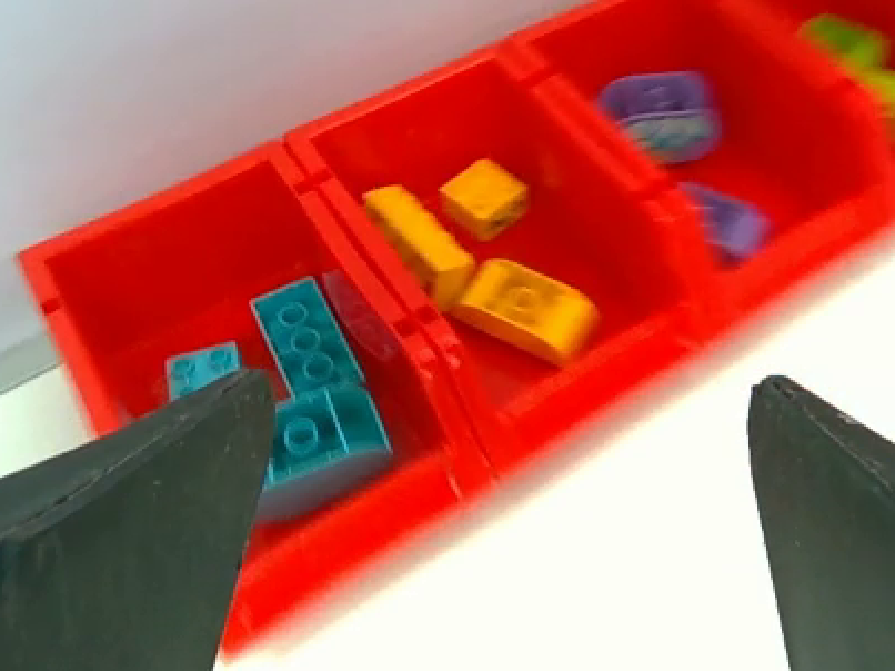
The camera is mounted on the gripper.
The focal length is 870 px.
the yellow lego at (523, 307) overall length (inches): 2.3
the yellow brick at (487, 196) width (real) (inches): 1.4
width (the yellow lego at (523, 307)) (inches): 1.4
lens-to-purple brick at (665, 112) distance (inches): 18.0
